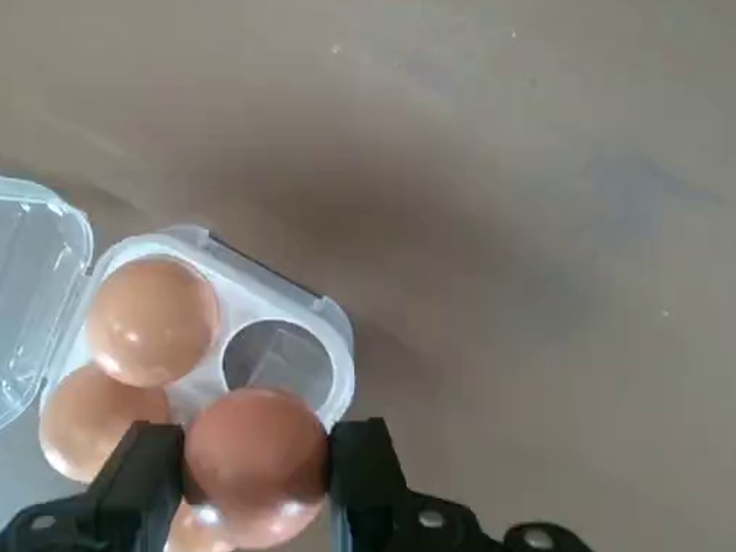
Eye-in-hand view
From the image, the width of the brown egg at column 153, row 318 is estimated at 4.0cm.
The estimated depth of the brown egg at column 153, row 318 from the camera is 17.9cm.
